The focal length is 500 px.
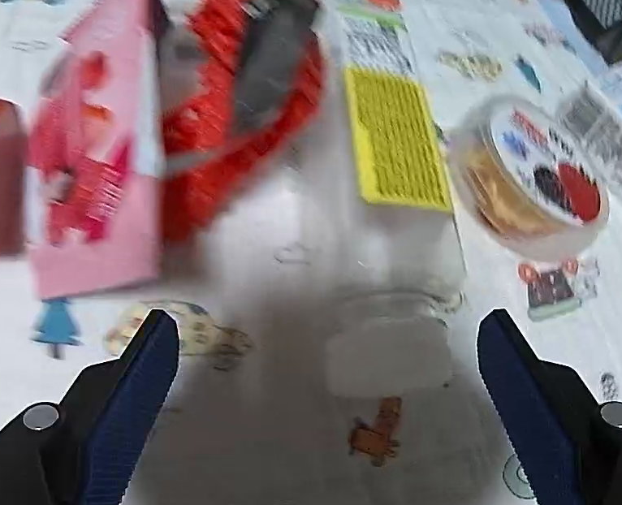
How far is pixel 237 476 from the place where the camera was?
0.16 m

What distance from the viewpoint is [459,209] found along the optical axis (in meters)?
0.23

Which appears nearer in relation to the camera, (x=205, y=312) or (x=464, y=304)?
(x=205, y=312)

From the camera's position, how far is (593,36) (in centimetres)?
88.5

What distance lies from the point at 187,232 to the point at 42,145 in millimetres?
65

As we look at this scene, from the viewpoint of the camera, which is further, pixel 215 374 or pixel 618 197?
pixel 618 197

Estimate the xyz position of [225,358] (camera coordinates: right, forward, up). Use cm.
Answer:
(-3.1, 17.5, -3.8)

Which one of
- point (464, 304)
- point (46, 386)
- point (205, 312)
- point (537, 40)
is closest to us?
point (46, 386)

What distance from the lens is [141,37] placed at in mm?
139

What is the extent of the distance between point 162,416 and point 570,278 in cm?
19.4

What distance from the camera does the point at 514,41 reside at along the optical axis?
315 millimetres

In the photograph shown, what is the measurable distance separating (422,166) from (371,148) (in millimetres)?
19

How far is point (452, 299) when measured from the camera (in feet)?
0.68

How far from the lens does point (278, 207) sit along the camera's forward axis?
20.9 cm

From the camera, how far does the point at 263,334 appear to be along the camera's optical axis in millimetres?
183

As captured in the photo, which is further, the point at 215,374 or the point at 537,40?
the point at 537,40

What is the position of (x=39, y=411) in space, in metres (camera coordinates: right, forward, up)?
(-0.048, 0.077, -0.030)

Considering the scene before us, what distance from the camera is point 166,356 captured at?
0.11 meters

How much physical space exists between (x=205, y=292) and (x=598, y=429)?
5.69 inches

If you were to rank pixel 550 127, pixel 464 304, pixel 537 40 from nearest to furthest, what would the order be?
pixel 464 304
pixel 550 127
pixel 537 40

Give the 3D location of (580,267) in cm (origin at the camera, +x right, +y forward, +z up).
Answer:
(13.7, 22.9, -1.1)

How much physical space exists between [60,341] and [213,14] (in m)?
0.13

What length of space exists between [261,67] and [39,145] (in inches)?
3.42
